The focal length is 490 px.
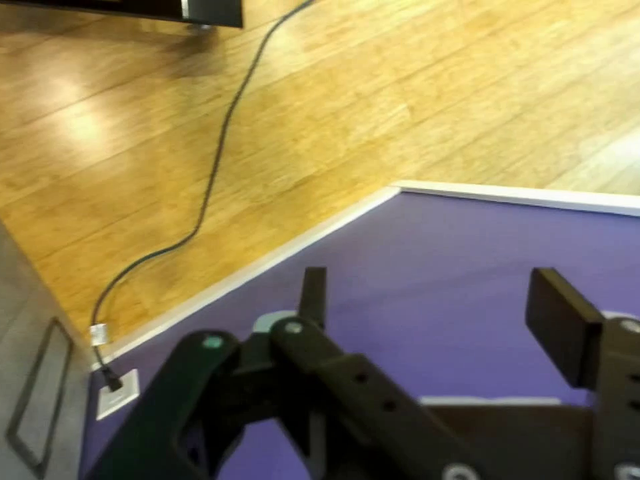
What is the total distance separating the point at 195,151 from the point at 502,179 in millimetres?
898

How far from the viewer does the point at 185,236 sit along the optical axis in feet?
3.628

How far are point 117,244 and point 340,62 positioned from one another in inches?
26.25

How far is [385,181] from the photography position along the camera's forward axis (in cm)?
129.7

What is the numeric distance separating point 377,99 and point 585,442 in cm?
123.4

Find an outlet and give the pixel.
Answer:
[118,395]

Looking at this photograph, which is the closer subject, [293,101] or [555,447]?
[555,447]

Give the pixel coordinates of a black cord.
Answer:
[221, 147]

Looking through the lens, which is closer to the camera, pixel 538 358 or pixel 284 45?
pixel 538 358

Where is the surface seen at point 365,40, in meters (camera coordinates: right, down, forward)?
(0.114, -0.496, 1.212)

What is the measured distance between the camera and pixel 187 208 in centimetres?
109.4

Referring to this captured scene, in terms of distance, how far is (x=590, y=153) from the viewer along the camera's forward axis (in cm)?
156.1

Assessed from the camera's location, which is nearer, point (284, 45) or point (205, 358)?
point (205, 358)

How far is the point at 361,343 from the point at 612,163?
134.9 centimetres

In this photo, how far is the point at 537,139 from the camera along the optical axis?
1.474 m

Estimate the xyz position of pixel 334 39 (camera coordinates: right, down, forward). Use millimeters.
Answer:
(35, -485, 1180)

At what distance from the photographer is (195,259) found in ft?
3.728

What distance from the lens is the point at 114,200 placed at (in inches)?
40.53

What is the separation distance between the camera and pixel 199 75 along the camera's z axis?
1.054 metres
